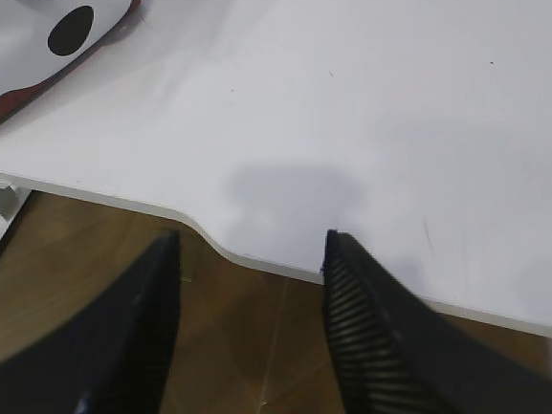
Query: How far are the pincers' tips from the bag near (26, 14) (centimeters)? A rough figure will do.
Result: 32
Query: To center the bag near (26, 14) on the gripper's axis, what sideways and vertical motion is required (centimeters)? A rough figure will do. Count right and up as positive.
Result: -16, 3
